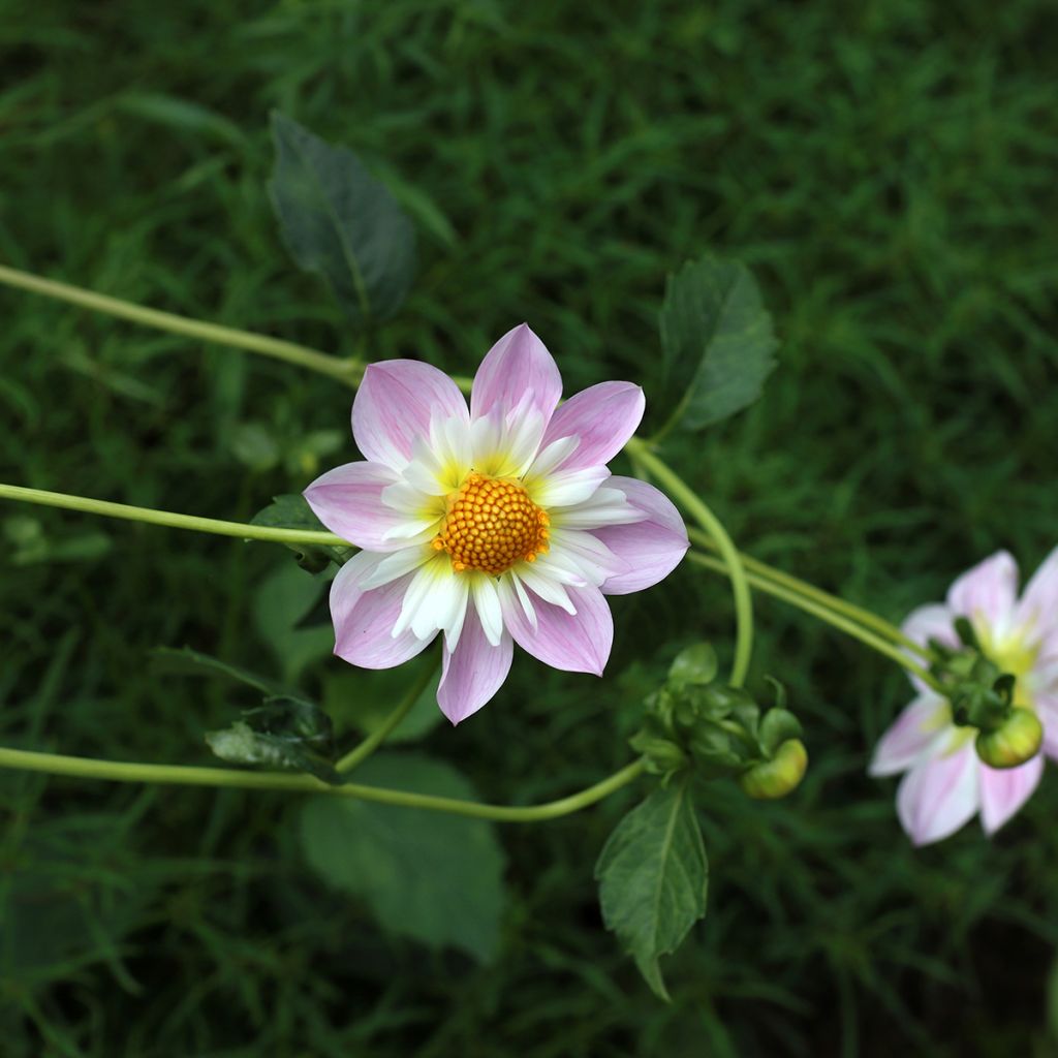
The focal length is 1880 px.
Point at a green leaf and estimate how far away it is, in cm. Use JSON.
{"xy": [653, 878], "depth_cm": 42.8}
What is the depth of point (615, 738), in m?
0.636
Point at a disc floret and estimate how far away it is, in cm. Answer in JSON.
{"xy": [492, 526], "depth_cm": 39.1}
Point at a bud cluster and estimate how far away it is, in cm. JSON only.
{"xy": [718, 730], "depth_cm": 41.6}
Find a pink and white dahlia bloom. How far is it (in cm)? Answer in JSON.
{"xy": [489, 522], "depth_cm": 39.1}
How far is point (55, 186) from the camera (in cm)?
67.3
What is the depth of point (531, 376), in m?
0.393
